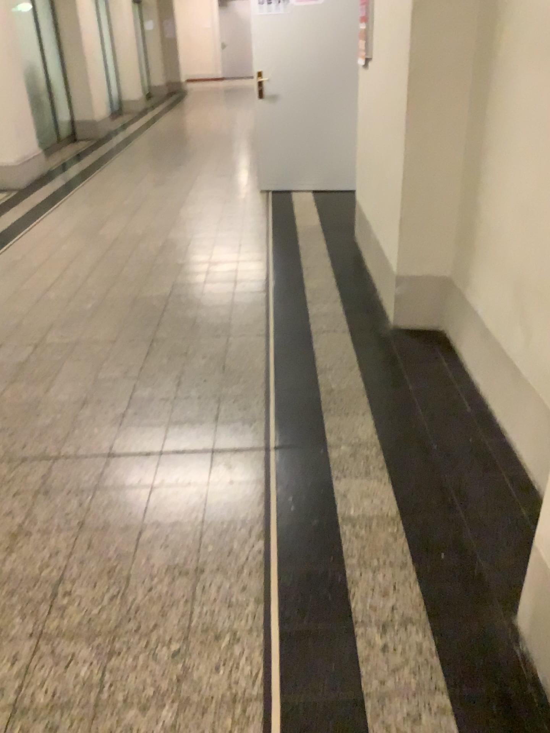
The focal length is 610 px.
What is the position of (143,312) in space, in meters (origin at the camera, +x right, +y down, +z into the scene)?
(-0.77, -0.27, 3.61)

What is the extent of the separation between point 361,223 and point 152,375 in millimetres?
1885

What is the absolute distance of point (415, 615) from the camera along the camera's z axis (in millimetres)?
1660

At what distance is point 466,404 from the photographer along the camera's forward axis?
2574mm

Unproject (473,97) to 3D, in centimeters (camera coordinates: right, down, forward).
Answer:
(87, -114, 267)

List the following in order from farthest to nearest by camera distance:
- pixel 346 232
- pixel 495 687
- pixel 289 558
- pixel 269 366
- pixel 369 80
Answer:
pixel 346 232, pixel 369 80, pixel 269 366, pixel 289 558, pixel 495 687

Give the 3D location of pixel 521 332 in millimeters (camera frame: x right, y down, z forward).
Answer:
(867, -92, 2146)

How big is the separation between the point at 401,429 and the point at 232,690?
1.24 m

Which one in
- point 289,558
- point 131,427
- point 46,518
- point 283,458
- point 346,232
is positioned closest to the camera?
point 289,558

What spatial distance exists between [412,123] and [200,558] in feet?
6.74

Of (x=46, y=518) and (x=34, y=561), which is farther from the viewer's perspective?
(x=46, y=518)

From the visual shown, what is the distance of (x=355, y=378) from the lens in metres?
2.80

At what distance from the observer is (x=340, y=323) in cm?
330

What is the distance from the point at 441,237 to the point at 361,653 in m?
2.02

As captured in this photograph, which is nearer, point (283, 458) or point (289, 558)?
point (289, 558)

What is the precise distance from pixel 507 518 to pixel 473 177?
155cm

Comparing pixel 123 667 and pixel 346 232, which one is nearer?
pixel 123 667

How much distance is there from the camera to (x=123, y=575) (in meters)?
1.83

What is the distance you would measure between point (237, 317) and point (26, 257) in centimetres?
218

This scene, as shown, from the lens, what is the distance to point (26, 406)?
8.96 ft

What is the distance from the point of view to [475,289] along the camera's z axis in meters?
2.64

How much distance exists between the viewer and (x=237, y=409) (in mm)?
2613

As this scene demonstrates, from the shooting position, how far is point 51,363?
3.08 metres
